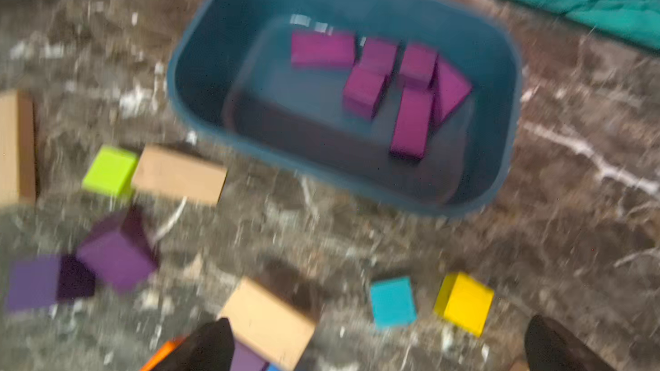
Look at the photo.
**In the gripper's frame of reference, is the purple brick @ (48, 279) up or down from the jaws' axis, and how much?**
Move 6.3 cm down.

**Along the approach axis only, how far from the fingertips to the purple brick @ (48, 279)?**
8.1 cm more.

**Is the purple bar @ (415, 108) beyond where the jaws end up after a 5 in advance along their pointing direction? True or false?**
true

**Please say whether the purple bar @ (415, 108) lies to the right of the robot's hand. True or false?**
true

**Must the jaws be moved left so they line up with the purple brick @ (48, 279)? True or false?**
true

